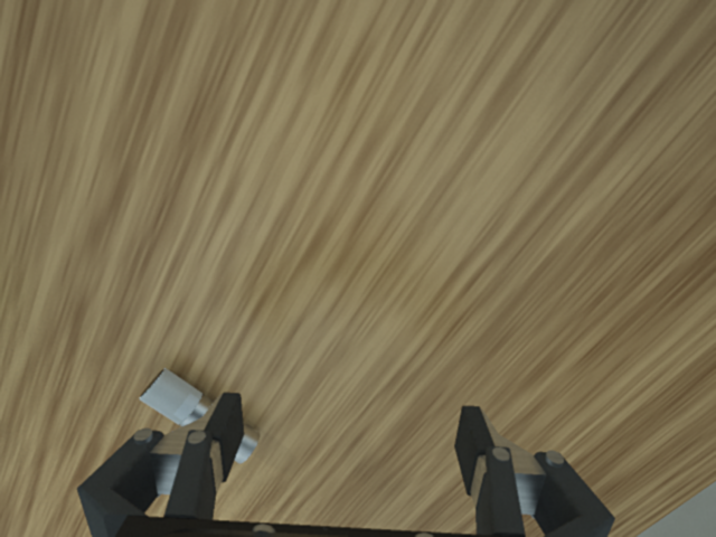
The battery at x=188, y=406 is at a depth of fifteen centimetres.
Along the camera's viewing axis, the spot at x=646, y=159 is twelve centimetres out.
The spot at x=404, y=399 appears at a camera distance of sixteen centimetres.
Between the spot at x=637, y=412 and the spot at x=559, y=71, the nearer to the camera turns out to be the spot at x=559, y=71.
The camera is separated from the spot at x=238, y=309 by fifteen centimetres.
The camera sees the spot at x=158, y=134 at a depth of twelve centimetres.
